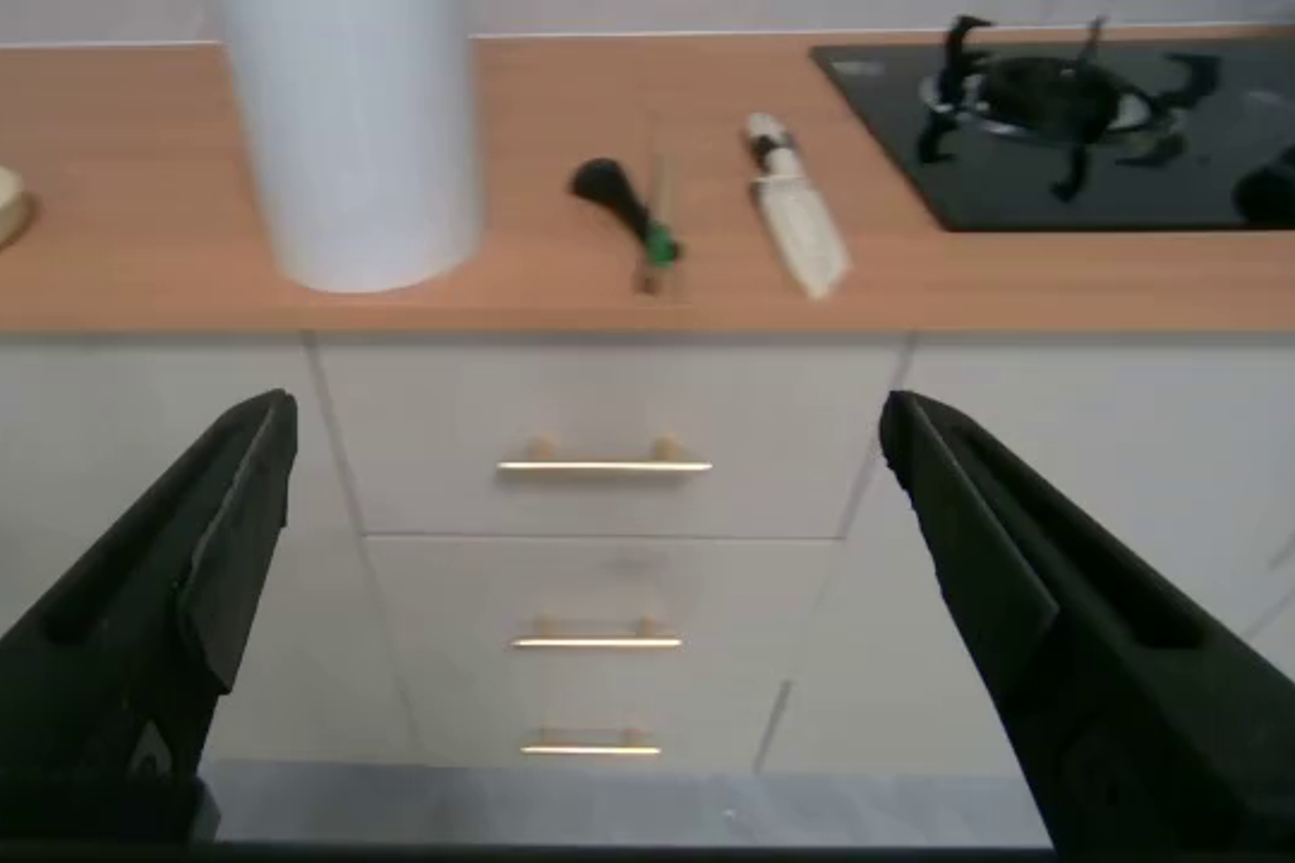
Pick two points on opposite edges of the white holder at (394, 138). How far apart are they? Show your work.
Actual span ≈ 13.0 cm
Endpoints: (247, 150), (475, 132)
Apparent span = √((475 - 247)² + (150 - 132)²) = 229 px
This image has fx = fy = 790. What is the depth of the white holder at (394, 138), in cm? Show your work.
Depth = focal length × actual span / apparent span = 790 × 13.0 / 229 = 44.8 cm
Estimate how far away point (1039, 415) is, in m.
0.520
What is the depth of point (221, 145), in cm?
65.2
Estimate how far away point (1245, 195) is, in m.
0.544
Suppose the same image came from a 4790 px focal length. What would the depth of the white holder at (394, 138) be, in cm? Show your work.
Depth = focal length × actual span / apparent span = 4790 × 13.0 / 229 = 271.9 cm
